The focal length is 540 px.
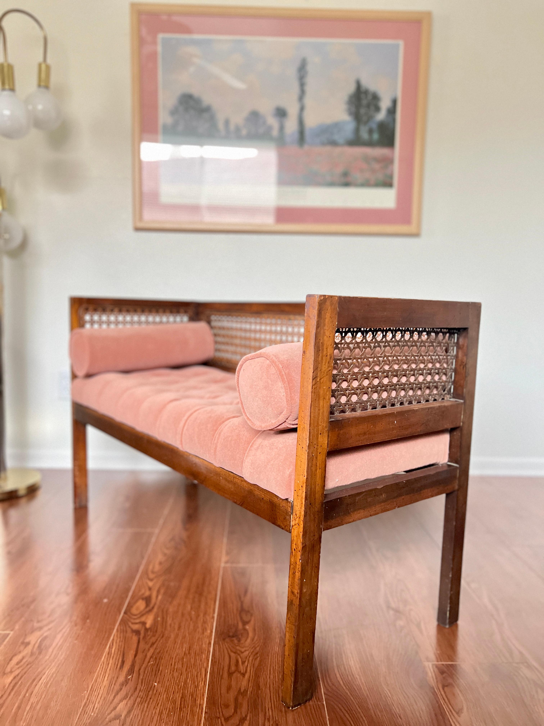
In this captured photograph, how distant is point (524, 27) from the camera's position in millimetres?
2070

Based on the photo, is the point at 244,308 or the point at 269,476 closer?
the point at 269,476

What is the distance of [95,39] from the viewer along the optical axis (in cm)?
204

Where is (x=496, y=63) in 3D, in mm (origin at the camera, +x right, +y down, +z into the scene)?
(860, -1148, 2088)

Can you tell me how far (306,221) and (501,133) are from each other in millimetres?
838

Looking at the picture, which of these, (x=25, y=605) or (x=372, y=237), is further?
(x=372, y=237)

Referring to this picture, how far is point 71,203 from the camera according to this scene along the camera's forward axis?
212cm

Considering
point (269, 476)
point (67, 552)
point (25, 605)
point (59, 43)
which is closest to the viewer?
point (269, 476)

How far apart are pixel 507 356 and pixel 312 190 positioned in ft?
3.41

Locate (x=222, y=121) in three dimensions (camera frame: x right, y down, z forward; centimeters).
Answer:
(-19, -92, 207)

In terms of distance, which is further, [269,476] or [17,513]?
[17,513]

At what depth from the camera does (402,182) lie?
6.93 ft

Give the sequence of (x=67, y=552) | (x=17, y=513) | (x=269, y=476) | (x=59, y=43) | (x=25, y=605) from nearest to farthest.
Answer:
(x=269, y=476) < (x=25, y=605) < (x=67, y=552) < (x=17, y=513) < (x=59, y=43)

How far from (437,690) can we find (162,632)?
54 centimetres

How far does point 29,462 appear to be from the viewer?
224cm

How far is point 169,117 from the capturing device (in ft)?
6.77

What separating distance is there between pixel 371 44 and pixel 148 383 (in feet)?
5.02

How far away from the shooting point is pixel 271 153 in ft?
6.86

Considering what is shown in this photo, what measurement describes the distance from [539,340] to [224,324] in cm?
130

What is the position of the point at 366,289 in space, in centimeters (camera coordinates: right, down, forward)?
(38, -29, 219)

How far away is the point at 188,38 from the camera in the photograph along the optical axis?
203cm

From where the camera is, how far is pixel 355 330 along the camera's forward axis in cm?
93

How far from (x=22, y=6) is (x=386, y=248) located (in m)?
1.64
